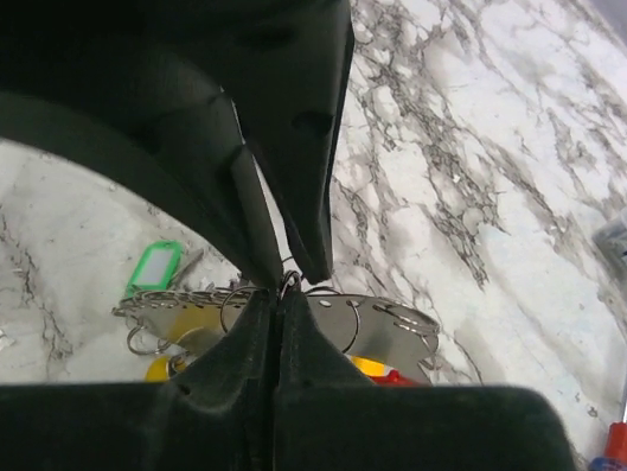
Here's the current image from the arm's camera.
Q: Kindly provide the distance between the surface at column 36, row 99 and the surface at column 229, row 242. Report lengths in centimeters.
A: approximately 7 centimeters
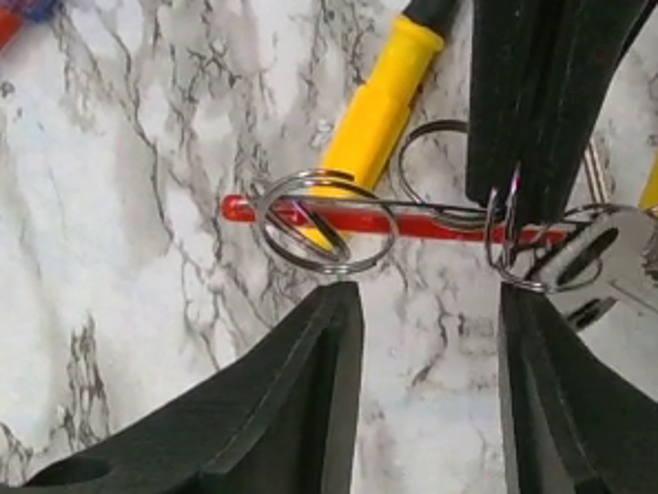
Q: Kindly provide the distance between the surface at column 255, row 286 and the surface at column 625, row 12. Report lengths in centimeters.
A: approximately 22 centimeters
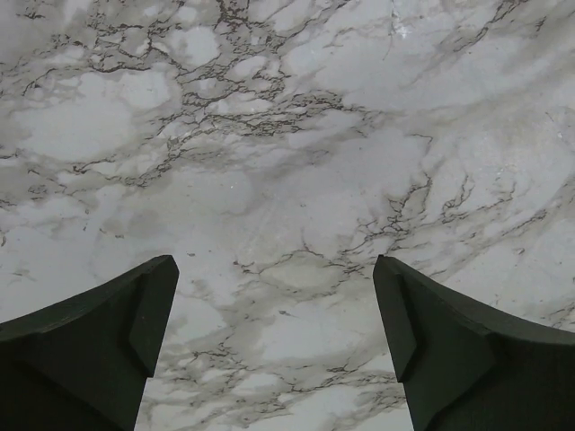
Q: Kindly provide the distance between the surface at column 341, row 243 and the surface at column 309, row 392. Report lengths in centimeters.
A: approximately 14 centimeters
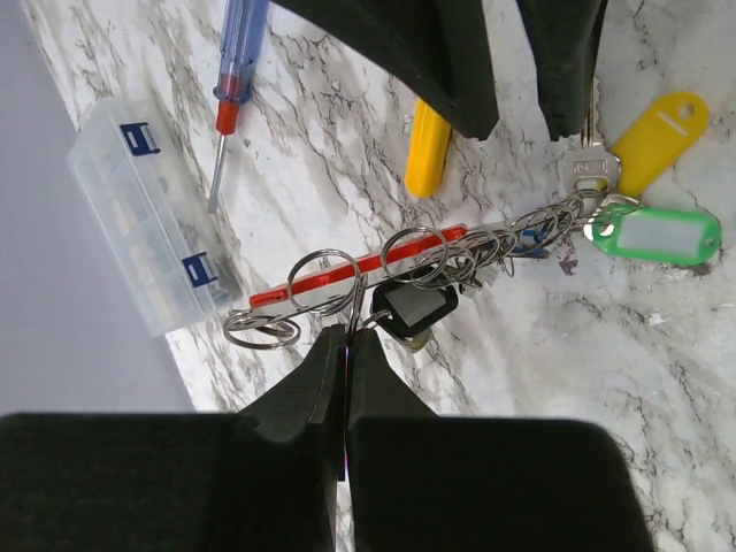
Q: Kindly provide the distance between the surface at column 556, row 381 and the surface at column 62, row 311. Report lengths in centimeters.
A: approximately 51 centimeters
